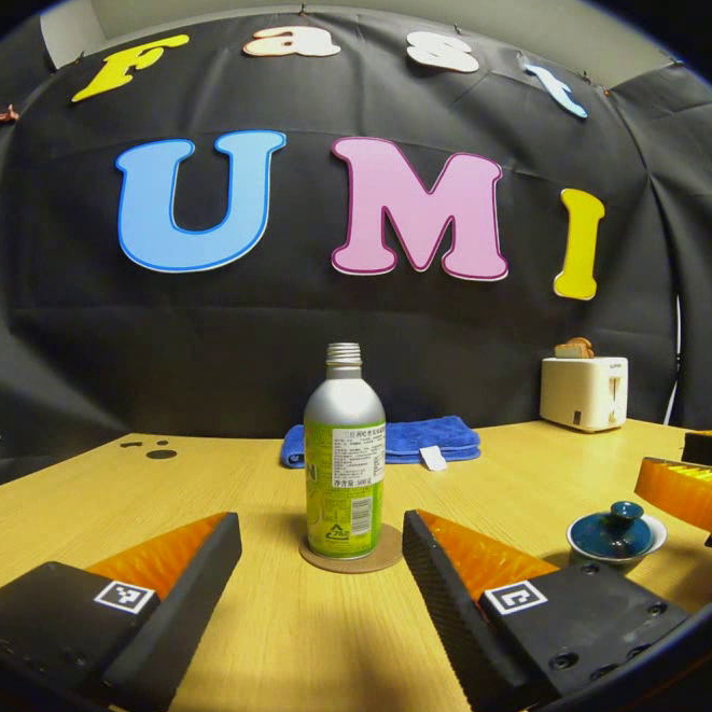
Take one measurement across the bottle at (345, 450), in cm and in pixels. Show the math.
Physical size ~ 6.2 cm
Edge pixels: (304, 450), (385, 450)
Size in pixels = 385 - 304 = 81 px
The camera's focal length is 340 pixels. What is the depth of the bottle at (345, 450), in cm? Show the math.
Distance from the camera = focal length * physical size / size in pixels = 340 * 6.2 / 81 = 26.0 cm
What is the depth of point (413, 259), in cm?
59.3
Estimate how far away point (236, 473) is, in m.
0.490
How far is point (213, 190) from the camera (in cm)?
53.5
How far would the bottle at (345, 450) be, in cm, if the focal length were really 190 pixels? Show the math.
Distance from the camera = focal length * physical size / size in pixels = 190 * 6.2 / 81 = 14.5 cm
